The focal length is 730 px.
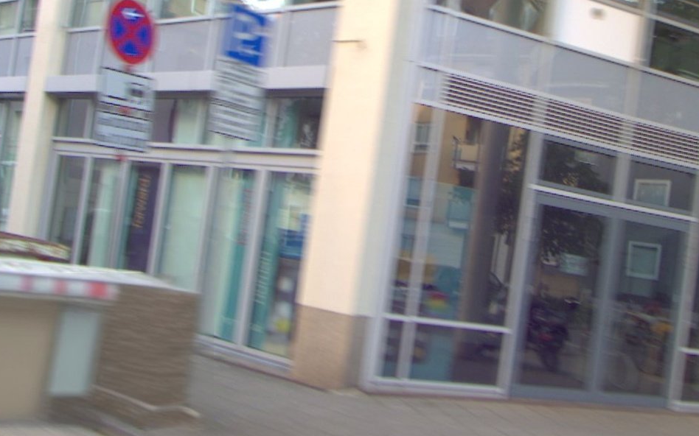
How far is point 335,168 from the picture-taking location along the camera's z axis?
25.5 ft

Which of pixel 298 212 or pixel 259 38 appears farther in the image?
pixel 298 212

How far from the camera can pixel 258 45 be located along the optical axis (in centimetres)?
581

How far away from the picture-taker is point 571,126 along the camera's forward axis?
8367 millimetres

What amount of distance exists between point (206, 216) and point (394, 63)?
3.20 metres

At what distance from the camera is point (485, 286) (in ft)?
43.3

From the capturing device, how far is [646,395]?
8.71 metres

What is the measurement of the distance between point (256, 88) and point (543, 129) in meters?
3.80

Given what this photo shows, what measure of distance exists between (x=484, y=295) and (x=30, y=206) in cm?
769

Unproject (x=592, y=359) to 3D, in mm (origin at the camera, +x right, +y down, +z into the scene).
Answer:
(3404, 1915, 9947)

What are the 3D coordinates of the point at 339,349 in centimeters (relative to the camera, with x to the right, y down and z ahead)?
(-10, 130, 744)

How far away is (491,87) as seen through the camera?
8.06m

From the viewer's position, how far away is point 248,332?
860 centimetres

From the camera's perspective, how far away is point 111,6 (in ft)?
21.7

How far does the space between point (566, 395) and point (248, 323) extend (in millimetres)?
3822

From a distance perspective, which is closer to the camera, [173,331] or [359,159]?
[359,159]

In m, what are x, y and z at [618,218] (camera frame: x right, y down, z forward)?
(3.25, 0.00, 8.60)

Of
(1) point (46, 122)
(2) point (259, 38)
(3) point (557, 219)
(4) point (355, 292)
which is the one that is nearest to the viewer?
(2) point (259, 38)

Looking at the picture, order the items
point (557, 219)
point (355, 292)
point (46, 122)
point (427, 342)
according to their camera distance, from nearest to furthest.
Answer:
1. point (355, 292)
2. point (427, 342)
3. point (46, 122)
4. point (557, 219)

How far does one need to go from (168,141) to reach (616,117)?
18.9ft

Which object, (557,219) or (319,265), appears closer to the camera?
(319,265)

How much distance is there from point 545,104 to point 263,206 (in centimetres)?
345

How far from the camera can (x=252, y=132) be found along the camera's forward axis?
5.85 metres
